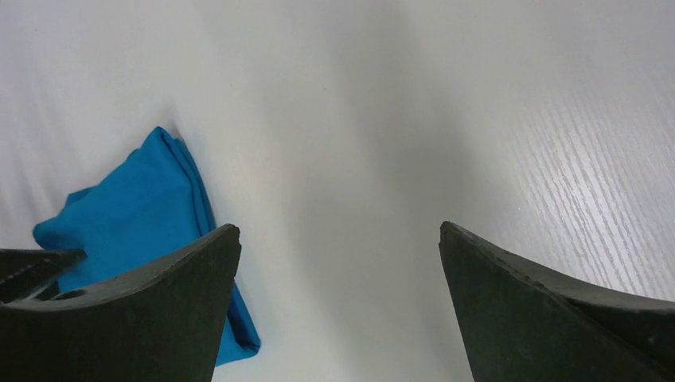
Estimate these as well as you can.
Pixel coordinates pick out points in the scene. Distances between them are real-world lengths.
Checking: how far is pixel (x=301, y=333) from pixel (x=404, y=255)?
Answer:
4.5 inches
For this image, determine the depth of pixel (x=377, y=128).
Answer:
9.7 inches
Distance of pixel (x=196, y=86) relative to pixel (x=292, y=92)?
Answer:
4.2 inches
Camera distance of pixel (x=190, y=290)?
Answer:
4.0 inches
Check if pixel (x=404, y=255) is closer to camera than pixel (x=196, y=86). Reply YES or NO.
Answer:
YES
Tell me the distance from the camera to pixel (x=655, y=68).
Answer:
7.2 inches
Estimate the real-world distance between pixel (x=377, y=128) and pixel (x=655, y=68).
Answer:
6.2 inches
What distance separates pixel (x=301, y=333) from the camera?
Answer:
11.2 inches
